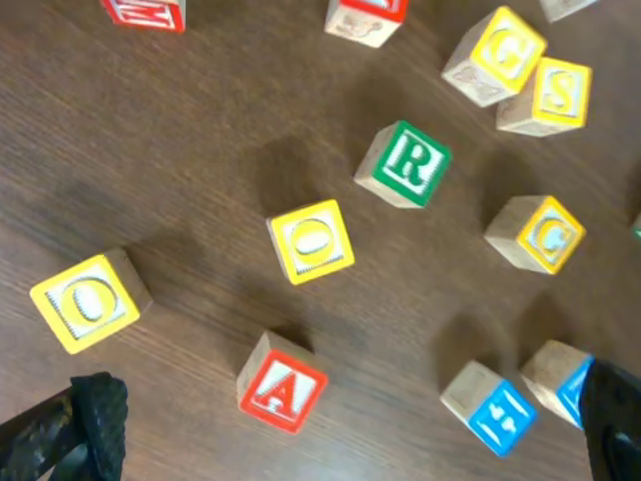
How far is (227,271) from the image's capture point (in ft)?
0.700

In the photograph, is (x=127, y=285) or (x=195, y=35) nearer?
(x=127, y=285)

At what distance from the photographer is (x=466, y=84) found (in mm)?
221

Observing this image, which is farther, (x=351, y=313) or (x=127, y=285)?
(x=351, y=313)

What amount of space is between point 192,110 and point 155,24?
1.53 inches

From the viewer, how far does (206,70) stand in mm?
205

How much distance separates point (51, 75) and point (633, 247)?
329 mm

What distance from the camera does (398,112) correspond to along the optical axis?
0.738 feet

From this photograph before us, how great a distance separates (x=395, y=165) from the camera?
0.638ft

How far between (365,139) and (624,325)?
202 millimetres

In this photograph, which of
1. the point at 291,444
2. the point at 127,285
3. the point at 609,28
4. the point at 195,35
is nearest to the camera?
the point at 127,285

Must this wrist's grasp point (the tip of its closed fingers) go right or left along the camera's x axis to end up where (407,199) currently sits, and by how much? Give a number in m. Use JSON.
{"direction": "right", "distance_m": 0.037}

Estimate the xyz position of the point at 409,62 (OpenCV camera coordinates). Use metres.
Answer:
(0.046, -0.093, 0.224)

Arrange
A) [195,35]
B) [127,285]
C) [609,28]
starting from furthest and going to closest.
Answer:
1. [609,28]
2. [195,35]
3. [127,285]

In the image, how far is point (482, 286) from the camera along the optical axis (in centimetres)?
24.1

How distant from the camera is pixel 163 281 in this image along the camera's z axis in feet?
0.683

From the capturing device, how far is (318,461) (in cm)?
23.0

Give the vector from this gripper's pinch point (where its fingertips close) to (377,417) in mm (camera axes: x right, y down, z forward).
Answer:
(28, 63, 139)

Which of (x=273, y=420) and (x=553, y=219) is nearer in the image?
(x=273, y=420)

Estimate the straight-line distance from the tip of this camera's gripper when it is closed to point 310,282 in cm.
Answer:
12.8

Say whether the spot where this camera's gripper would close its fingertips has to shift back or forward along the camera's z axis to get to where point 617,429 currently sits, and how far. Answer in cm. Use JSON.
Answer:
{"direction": "back", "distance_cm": 2.2}

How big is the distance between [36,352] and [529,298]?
0.838 ft

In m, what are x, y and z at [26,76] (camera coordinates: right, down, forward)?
(-0.127, -0.071, 0.191)

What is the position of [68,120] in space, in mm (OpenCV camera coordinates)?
(-111, -53, 196)

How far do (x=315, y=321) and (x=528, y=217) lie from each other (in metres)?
0.120

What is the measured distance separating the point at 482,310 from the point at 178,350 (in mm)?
164

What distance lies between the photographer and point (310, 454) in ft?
0.749
